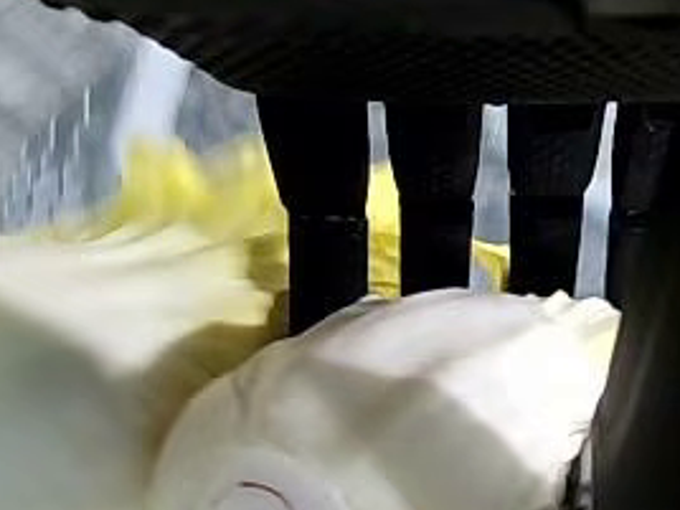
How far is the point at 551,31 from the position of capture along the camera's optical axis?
0.06m

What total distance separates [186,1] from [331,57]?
17mm

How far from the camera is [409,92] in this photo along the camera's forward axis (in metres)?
0.09

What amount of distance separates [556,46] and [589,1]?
0.01m

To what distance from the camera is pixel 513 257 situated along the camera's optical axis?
14.0 cm

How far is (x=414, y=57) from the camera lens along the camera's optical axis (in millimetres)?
76

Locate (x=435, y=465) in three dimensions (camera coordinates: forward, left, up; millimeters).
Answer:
(83, -10, -23)

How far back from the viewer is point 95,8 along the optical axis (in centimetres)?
7.3

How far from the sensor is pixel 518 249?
138 millimetres

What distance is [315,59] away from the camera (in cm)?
8.1

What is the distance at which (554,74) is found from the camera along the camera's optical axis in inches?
2.92

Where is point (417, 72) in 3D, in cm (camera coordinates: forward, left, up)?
(8.0, -0.8, 1.8)

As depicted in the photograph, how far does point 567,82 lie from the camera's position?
75 millimetres

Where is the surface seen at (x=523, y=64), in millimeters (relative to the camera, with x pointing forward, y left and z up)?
(73, -18, 18)

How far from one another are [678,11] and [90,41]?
889 millimetres
